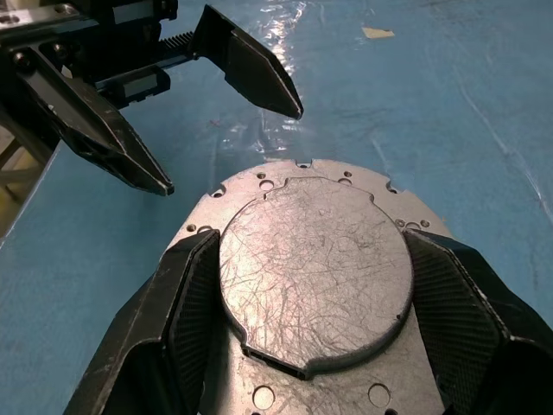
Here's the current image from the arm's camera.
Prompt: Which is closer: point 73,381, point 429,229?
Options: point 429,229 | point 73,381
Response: point 429,229

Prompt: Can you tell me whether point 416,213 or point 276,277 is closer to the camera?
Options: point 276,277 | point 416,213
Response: point 276,277

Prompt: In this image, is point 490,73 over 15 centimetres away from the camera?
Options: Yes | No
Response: Yes

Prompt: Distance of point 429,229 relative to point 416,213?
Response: 0.7 centimetres.

